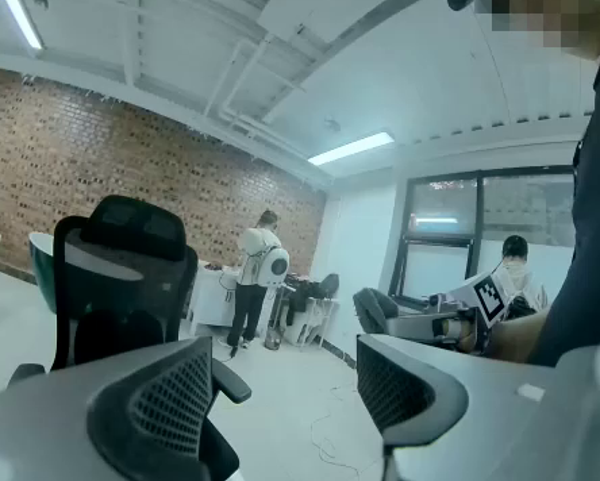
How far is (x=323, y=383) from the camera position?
183.6 centimetres

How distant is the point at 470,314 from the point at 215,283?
2.311 m

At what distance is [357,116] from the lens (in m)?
2.165

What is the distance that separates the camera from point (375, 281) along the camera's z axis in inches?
99.08

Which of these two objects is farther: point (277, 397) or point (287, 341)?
point (287, 341)

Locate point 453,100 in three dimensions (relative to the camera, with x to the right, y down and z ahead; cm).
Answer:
(148.6, -133.4, 149.3)

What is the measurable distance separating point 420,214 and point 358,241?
929 mm

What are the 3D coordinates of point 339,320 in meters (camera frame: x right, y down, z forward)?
(0.568, 1.130, 2.746)

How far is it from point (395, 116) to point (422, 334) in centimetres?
249.9

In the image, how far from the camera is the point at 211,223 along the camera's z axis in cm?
252.4

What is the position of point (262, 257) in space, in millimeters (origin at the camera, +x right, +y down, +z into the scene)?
(-373, 170, 2020)

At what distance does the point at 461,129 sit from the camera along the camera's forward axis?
1810 millimetres

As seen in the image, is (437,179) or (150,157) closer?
(150,157)

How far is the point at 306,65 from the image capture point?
1.595 m

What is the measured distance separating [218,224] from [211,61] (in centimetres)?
195.6

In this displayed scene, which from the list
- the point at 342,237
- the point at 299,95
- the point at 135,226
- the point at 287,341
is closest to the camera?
the point at 135,226

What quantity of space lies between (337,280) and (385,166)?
1780 millimetres

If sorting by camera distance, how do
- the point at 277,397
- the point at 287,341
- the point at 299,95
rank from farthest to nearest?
1. the point at 287,341
2. the point at 299,95
3. the point at 277,397

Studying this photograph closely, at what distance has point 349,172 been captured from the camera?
3.165 m

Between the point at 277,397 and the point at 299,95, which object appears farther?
the point at 299,95

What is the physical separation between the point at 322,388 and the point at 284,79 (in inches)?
115.88

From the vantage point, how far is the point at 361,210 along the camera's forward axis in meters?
2.950

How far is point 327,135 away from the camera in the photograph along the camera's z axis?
2659 mm
